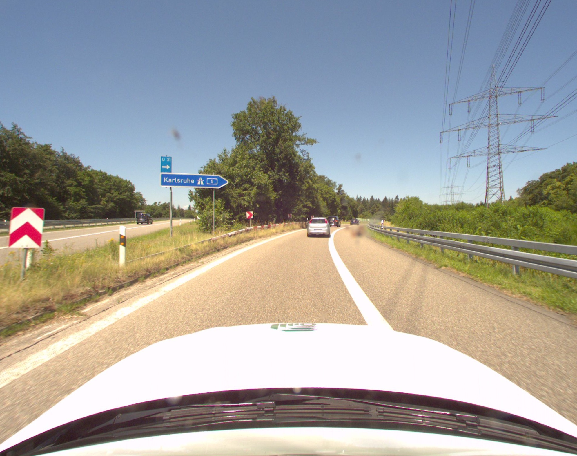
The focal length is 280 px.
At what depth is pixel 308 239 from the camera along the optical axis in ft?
58.2

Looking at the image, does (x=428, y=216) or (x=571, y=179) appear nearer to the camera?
(x=428, y=216)

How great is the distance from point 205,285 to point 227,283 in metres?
0.46

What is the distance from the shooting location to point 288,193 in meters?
36.0

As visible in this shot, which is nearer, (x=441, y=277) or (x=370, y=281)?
(x=370, y=281)

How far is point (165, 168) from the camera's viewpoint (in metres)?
16.8

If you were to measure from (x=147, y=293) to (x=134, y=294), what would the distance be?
0.79 feet

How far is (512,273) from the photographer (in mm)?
6313

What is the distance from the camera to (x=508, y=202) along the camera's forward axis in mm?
30216

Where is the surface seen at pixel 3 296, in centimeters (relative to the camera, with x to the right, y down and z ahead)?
(-391, 91, 391)

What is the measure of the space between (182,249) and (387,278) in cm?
648

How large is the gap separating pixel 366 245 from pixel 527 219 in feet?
75.7

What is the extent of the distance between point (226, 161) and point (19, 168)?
58277 mm

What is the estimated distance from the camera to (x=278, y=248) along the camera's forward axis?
1283cm

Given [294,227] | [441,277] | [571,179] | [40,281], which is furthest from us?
[571,179]

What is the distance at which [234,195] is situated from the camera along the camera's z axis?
24473 millimetres

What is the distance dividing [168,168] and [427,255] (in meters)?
14.6

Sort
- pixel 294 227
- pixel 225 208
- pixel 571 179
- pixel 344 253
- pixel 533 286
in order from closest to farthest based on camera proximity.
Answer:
pixel 533 286 < pixel 344 253 < pixel 225 208 < pixel 294 227 < pixel 571 179

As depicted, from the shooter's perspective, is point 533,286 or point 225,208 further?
point 225,208

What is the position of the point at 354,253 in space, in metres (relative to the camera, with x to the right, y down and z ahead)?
(2.66, 0.99, 11.37)

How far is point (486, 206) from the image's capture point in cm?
3915

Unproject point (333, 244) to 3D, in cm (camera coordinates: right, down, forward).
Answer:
(236, 83, 1487)

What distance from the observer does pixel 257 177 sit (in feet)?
87.5
